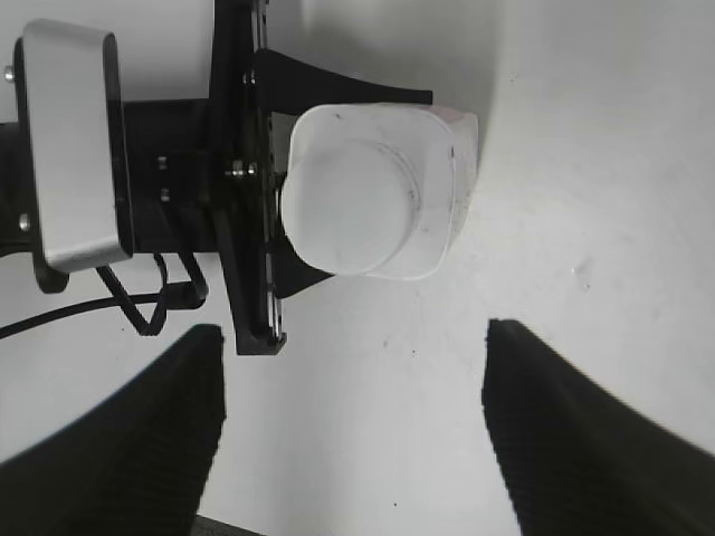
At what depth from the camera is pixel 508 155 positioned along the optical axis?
25.8cm

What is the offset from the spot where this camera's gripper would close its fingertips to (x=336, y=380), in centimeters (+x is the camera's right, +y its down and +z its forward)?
(-1.2, 5.2, 19.6)

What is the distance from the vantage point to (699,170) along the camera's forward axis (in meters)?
0.234

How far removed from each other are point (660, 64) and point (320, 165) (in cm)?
16.5

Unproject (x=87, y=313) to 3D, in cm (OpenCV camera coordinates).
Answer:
(-17.7, 4.3, 35.8)

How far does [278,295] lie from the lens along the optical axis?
22.3 centimetres

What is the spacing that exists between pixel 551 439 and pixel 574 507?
0.011 metres

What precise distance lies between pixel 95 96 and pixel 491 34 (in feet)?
0.561

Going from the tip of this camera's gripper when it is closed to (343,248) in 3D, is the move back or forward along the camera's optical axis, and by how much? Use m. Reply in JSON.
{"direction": "forward", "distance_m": 0.032}

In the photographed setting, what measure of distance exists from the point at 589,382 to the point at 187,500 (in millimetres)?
73

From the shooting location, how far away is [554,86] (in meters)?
0.245

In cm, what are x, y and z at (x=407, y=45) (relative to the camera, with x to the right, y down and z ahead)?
(2.2, -9.6, 26.1)

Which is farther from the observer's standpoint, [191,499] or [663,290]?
[663,290]

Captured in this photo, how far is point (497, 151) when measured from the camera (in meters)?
0.260

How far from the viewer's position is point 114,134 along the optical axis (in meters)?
0.159

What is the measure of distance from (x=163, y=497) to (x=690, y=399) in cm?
25.4

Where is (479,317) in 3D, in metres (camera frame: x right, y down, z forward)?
(0.062, 0.036, 0.283)

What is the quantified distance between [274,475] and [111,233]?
242 mm

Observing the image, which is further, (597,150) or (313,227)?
(597,150)

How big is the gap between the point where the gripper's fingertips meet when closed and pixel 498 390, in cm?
3.1

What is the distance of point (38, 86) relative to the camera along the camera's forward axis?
6.00 inches

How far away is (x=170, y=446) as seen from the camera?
9.1 cm

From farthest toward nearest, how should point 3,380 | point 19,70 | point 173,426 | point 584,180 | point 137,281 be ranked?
point 3,380 > point 137,281 > point 584,180 > point 19,70 > point 173,426

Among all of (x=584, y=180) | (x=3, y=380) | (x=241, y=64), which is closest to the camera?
(x=241, y=64)

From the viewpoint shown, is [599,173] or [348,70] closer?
[599,173]

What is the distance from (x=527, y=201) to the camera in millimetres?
261

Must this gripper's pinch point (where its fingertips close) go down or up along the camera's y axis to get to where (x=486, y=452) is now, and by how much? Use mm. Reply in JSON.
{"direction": "down", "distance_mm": 87}
